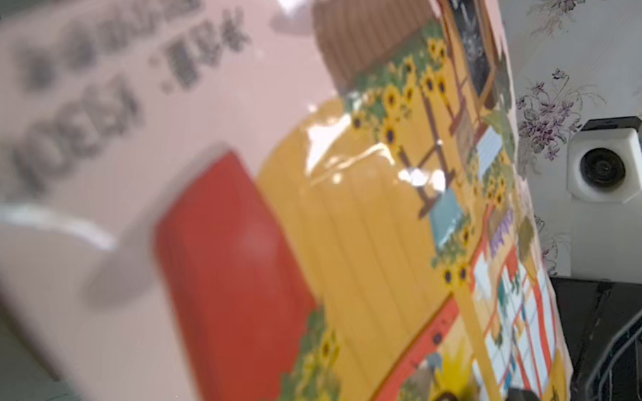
the spot at pixel (x=388, y=332) camera range - 7.8 centimetres
the spot at pixel (x=453, y=283) camera range - 9.3 centimetres
the spot at pixel (x=348, y=98) camera range - 6.5 centimetres
the spot at pixel (x=575, y=79) camera range - 70.6 centimetres
the spot at pixel (x=330, y=41) camera range - 6.1 centimetres
